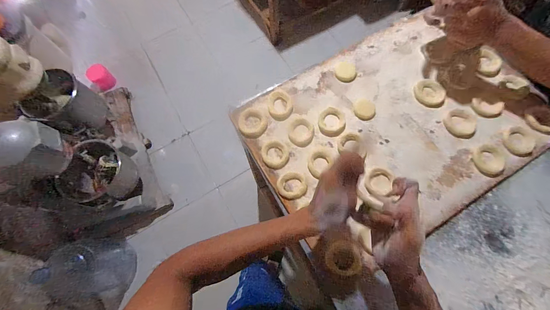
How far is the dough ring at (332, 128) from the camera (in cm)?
53.0
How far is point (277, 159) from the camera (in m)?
0.503
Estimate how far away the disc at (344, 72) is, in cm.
56.5
